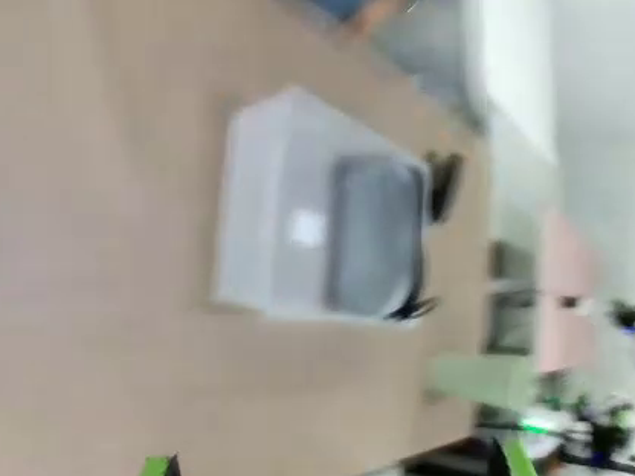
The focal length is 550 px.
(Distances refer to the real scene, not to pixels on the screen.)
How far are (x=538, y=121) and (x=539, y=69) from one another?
0.773ft

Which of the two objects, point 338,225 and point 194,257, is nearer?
point 194,257

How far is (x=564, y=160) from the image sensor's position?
126.87 inches

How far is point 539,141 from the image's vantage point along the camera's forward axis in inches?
65.17

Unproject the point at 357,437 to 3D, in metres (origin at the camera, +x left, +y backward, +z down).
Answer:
(-0.057, -0.721, 0.271)

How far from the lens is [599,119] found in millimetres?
2915

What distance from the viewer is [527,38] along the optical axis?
1660mm

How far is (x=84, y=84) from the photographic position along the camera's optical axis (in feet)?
1.364

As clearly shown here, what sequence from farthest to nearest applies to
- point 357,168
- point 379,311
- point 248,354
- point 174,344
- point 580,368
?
point 580,368 → point 357,168 → point 379,311 → point 248,354 → point 174,344

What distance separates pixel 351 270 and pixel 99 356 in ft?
1.055

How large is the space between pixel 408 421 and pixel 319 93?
514 millimetres

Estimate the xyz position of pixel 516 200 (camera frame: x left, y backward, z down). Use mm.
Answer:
(-653, -1742, -131)

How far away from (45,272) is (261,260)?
184 millimetres

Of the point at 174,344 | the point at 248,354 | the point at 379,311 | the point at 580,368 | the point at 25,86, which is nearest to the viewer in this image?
the point at 25,86

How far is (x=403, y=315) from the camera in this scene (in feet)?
2.072

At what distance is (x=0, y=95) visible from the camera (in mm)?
356

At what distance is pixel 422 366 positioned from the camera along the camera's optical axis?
863 millimetres

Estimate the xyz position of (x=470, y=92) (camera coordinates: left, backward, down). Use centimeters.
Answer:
(-38.4, -132.8, -37.0)

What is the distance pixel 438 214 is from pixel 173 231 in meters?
0.495

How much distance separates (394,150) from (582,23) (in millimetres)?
2240

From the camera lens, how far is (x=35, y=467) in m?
0.367

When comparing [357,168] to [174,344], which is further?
[357,168]
